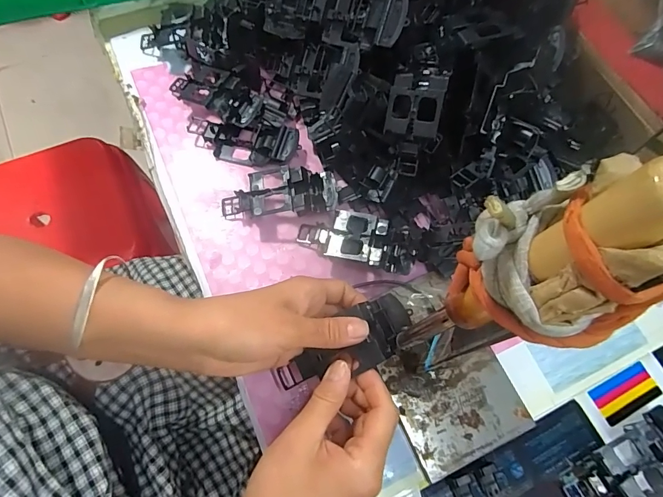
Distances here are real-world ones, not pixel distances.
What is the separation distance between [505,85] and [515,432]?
277mm

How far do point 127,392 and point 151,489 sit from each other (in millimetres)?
99

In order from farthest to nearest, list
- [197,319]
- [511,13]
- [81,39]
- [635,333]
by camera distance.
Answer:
1. [81,39]
2. [635,333]
3. [511,13]
4. [197,319]

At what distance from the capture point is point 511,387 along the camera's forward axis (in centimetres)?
33.8

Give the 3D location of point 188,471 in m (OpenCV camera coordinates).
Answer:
(-0.146, 0.227, 0.413)

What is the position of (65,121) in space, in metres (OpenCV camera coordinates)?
(-0.878, -0.420, 1.336)

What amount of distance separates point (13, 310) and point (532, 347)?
414 millimetres

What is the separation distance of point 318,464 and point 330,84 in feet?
0.97

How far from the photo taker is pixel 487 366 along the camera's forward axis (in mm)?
345

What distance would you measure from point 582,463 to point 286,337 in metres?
0.27

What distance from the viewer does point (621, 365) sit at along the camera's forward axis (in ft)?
1.18

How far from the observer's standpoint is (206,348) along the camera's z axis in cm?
26.0

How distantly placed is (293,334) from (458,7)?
0.31 meters

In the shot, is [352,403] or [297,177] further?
[297,177]

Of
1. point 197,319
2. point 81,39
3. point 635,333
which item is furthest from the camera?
point 81,39

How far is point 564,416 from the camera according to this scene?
0.34m

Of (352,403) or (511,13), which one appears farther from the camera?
(511,13)

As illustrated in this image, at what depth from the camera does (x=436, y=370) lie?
1.118ft

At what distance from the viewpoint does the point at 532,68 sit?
31.1cm

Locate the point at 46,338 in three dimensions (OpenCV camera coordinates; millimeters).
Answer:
(-204, 64, 290)

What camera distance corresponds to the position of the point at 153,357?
0.27 meters

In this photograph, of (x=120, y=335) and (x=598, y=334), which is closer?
(x=598, y=334)

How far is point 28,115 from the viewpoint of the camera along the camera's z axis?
4.421ft
